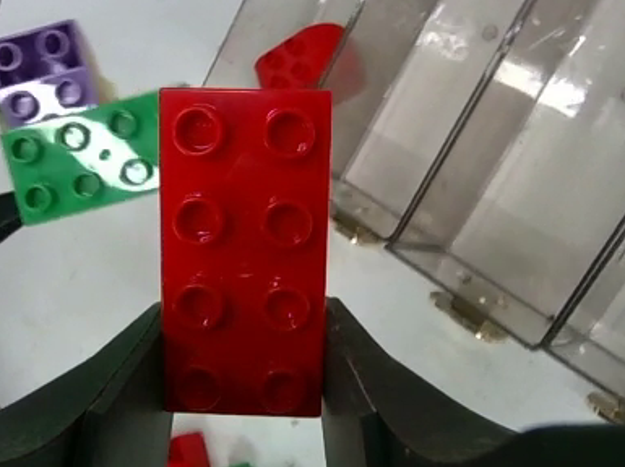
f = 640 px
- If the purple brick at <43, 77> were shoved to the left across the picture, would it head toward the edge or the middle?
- The edge.
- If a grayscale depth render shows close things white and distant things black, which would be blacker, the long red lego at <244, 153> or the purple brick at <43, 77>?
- The purple brick.
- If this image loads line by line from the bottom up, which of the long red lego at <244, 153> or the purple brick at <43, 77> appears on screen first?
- The long red lego.
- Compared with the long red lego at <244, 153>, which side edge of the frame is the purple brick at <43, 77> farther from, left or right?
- Right.
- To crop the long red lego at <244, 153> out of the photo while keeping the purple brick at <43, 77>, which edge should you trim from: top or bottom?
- Bottom.
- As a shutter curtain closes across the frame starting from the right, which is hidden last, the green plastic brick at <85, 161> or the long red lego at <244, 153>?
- The green plastic brick.
